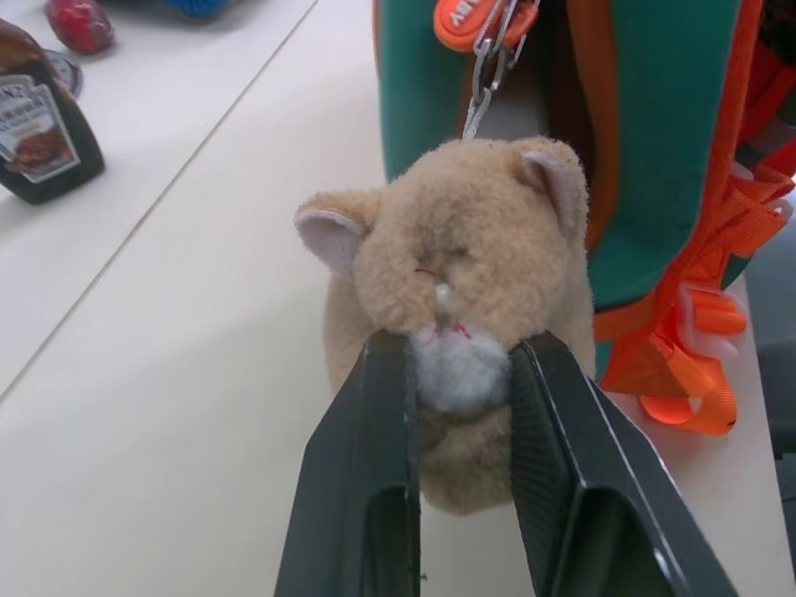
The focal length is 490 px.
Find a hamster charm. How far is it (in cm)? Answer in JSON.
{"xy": [462, 275], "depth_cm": 8.5}
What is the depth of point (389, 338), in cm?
8.1
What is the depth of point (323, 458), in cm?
6.4
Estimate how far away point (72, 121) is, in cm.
34.9
